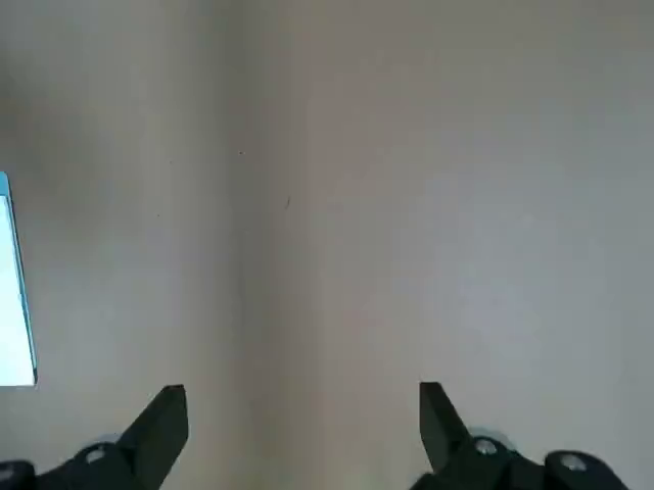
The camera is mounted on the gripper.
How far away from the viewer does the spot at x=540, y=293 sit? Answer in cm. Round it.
62 centimeters

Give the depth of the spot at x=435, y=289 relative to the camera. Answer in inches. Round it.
24 inches

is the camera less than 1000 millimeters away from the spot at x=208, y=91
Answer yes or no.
Yes

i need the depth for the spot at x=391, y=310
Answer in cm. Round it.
62 centimeters

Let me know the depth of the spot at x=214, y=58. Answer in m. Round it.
0.55 meters

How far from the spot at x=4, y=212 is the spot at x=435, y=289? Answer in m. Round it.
0.65 meters

